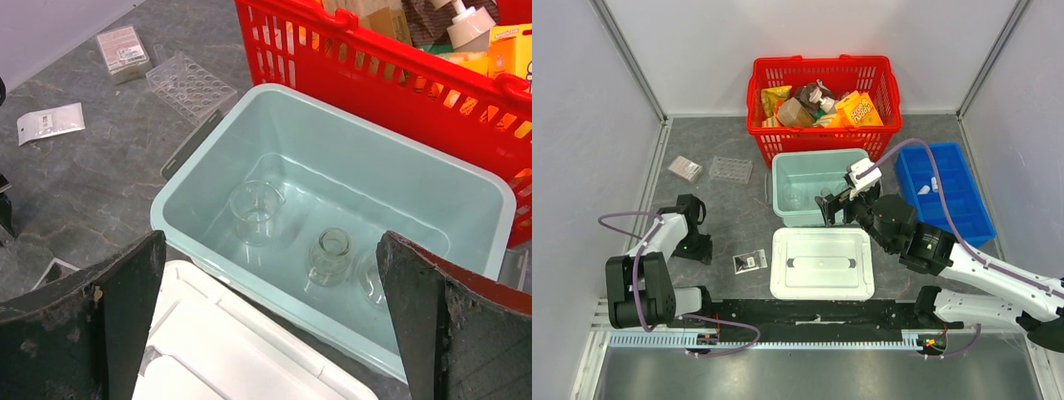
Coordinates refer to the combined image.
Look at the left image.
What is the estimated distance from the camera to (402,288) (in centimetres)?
12.2

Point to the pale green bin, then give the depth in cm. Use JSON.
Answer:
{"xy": [468, 189], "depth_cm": 36.9}

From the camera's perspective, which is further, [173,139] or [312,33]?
[173,139]

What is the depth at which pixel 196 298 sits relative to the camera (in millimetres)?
433

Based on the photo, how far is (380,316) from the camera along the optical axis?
422 mm

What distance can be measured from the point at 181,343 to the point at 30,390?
1.198 ft

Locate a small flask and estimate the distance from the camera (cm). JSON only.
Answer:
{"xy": [330, 253], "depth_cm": 38.0}

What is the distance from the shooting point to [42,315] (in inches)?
2.96

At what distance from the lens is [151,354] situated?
0.405 meters

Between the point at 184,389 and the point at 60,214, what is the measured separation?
0.282 meters

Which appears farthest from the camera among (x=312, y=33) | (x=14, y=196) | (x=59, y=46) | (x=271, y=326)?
(x=59, y=46)

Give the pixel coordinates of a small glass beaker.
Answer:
[255,210]

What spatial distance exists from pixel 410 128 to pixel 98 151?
0.432m

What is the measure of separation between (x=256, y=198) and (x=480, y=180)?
0.257 metres

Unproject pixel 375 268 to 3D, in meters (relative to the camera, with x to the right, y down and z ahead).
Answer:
(0.117, 0.072, 0.394)

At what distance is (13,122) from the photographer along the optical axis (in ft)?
1.920

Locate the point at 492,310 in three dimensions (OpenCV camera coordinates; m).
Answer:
(0.045, 0.022, 0.073)

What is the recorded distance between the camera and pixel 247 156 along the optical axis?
1.470ft

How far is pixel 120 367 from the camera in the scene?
0.357 ft

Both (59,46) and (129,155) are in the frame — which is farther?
(59,46)
